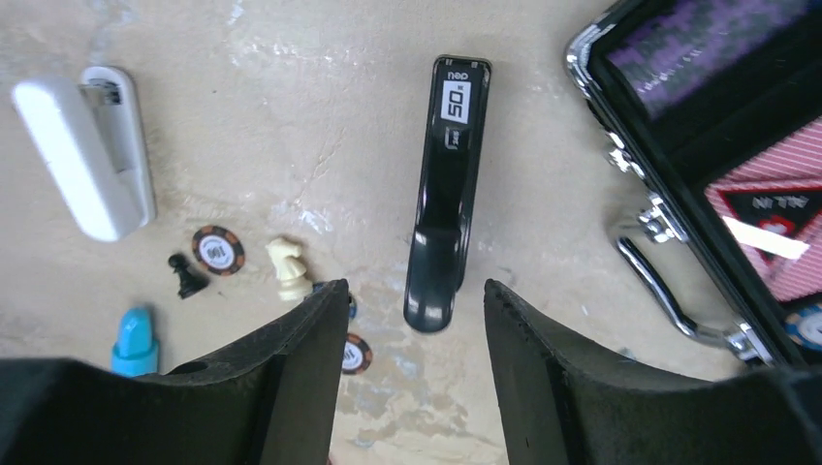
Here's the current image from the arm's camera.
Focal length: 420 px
(1) The poker chip at (215, 244), left or right of the fingertips, and how much? (in centimetres) Round it.
Solution: left 14
(2) Is the poker chip at (215, 244) beyond where the jaws end up after a 30 cm advance along their pointing direction?
Solution: nope
